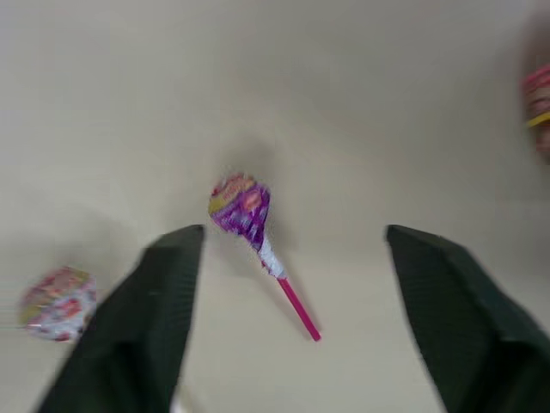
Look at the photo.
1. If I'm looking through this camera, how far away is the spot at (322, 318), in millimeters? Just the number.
161
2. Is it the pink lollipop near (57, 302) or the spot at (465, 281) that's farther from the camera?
pink lollipop near (57, 302)
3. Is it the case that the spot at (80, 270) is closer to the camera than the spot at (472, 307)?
nope
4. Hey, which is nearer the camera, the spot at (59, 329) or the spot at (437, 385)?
spot at (437, 385)
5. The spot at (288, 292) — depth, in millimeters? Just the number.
158
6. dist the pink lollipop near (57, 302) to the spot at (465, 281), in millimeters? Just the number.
150
